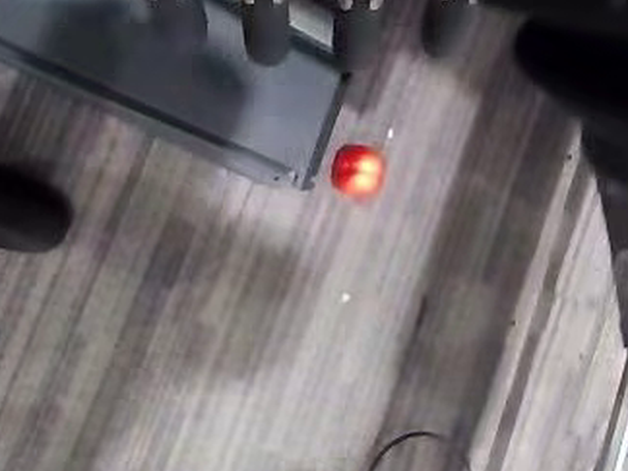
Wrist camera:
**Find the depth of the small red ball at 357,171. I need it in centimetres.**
Depth: 64.9 centimetres.

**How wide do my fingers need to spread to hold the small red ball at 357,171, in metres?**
I'd estimate 0.064 metres.

